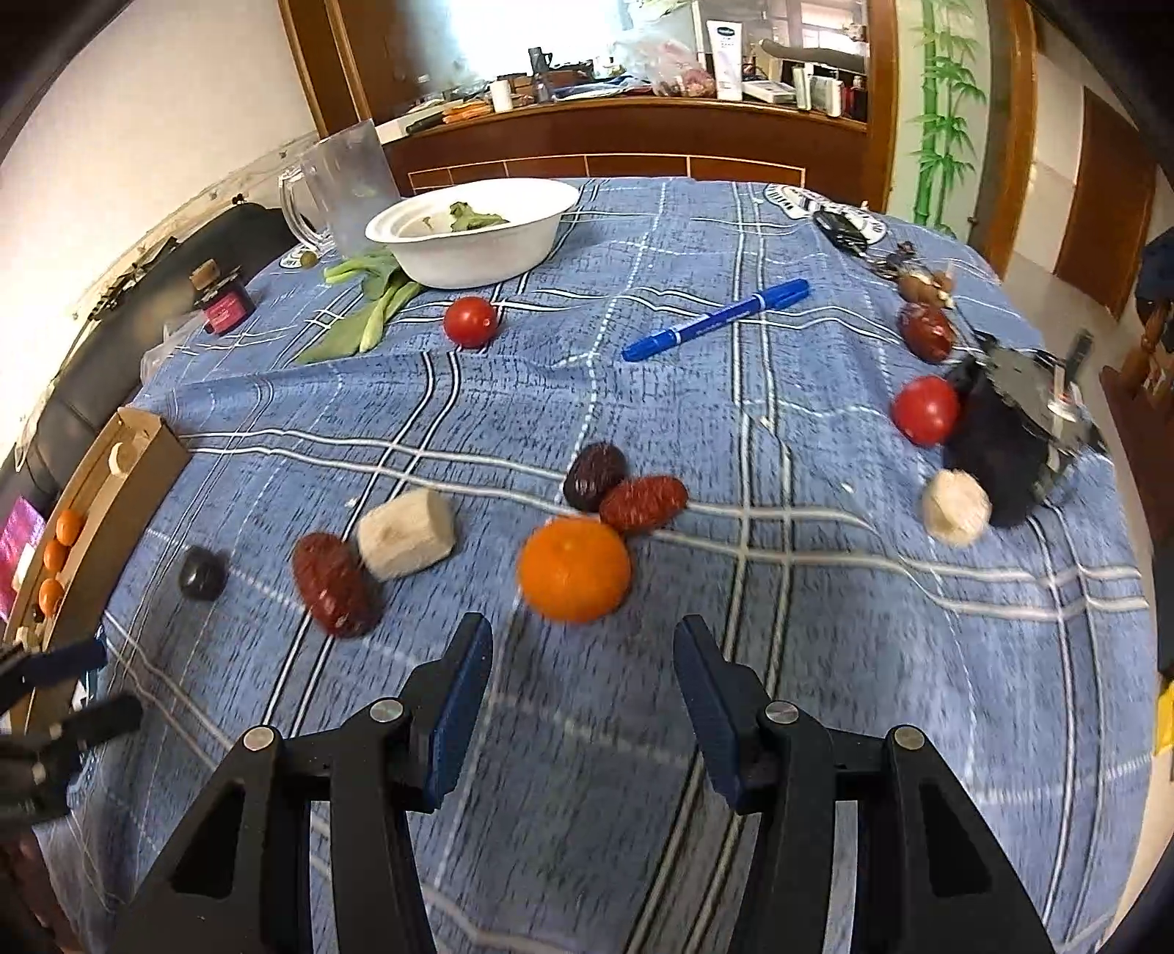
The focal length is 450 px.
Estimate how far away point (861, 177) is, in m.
0.481
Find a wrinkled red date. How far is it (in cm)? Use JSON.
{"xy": [328, 574], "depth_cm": 13.9}
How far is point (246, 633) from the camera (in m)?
0.151
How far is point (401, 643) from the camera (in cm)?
14.2
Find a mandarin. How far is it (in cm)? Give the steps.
Pixel: (572, 564)
Endpoints: (516, 570), (630, 570)
Size in the image = 630 - 516 = 114 px
True size ≈ 3.3 cm
Depth = focal length × true size / size in the image = 450 × 3.3 / 114 = 13.0 cm
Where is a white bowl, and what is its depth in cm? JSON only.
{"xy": [495, 253], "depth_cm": 24.5}
